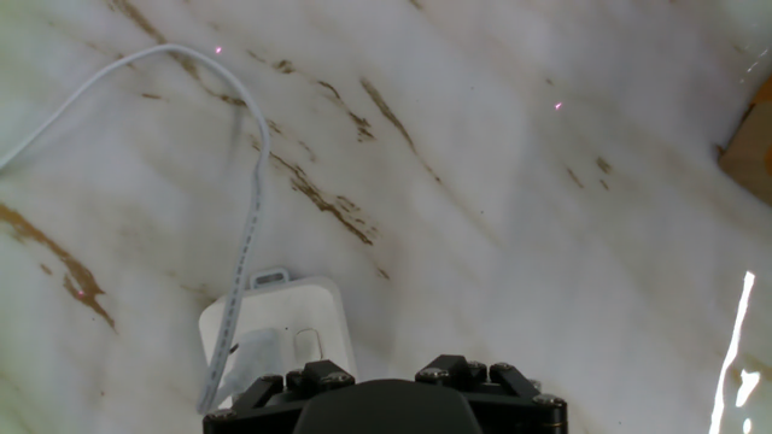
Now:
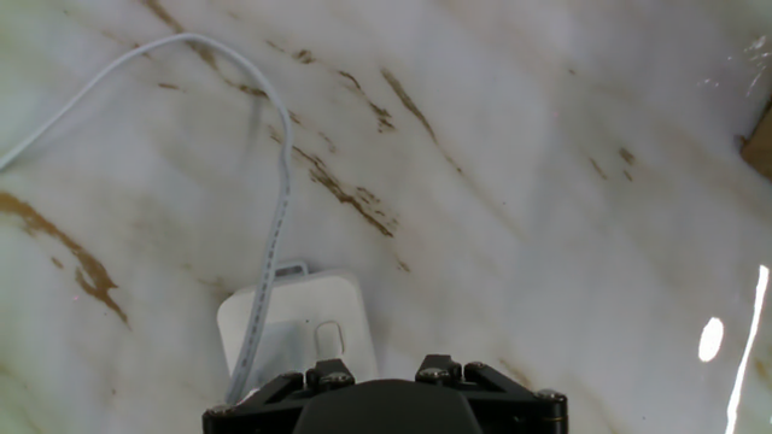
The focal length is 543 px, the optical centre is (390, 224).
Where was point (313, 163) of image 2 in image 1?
[293, 172]
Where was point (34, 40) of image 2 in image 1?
[21, 51]
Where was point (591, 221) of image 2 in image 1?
[568, 230]
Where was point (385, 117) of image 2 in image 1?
[364, 126]
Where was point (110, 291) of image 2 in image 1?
[97, 296]
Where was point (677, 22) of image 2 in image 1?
[656, 31]
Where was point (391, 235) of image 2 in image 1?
[370, 243]
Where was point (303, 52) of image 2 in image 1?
[283, 62]
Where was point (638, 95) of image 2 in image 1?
[616, 105]
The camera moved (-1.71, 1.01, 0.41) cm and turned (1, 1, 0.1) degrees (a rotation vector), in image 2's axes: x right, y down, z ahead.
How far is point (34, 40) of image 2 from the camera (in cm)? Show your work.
In image 1: (21, 51)
Lens distortion: small
Corrected for the turn = (21, 51) rotated by (-1, -1, -0.1) degrees = (9, 60)
Shift in x = 9 - 34 = -25 px
Pixels from centre = 9 - 390 = -381 px
Depth = (focal length × move right - pixels from centre × move ahead) / shift = (543 × (-1.71) - (-381) × 0.41) / (-25) = (-928.53 - (-156.21)) / (-25) = -772.32 / (-25) = 30.9 cm
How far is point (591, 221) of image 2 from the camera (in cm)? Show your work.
In image 1: (568, 230)
Lens distortion: small
Corrected for the turn = (568, 230) rotated by (-1, -1, -0.1) degrees = (558, 239)
Shift in x = 558 - 591 = -33 px
Pixels from centre = 558 - 390 = 168 px
Depth = (focal length × move right - pixels from centre × move ahead) / shift = (543 × (-1.71) - 168 × 0.41) / (-33) = (-928.53 - 68.88) / (-33) = -997.41 / (-33) = 30.2 cm
